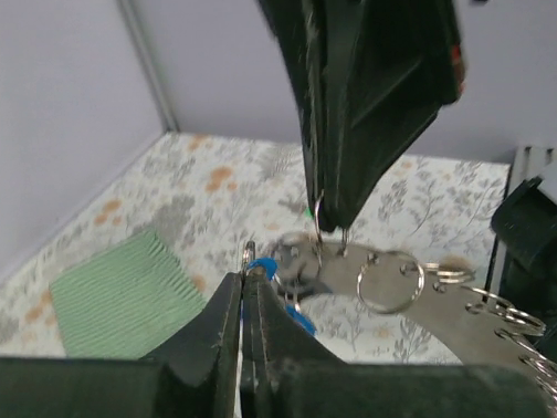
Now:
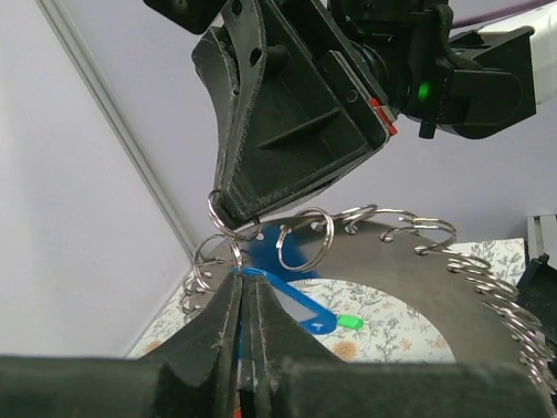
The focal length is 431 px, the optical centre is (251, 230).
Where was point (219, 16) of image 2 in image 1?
out of view
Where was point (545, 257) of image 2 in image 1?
[537, 180]
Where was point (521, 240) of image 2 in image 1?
[506, 166]
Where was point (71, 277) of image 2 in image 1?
[30, 114]
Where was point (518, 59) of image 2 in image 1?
moved
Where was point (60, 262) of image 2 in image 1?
[19, 95]
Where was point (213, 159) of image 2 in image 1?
[208, 13]
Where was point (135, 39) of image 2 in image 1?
out of view
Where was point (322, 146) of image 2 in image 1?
moved
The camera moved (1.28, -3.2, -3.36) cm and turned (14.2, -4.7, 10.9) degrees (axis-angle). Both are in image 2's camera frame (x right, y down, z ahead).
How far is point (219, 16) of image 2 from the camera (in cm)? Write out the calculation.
Match in image 1: out of view, so can't triangulate
Depth ≈ 24.1 cm
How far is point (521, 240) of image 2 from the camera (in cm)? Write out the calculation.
Match in image 1: (506, 166)
Lens distortion: small
With the camera's turn undone = (506, 166) rotated by (-14.2, 4.7, -10.9) degrees = (543, 220)
Parallax in x = 543 - 521 = 22 px
Pixels from centre = 543 - 251 = 292 px
Depth = (focal length × move right - pixels from centre × move ahead) / parallax = (431 × 1.28 - 292 × (-3.36)) / 22 = (551.68 - (-981.12)) / 22 = 1532.8 / 22 = 69.7 cm
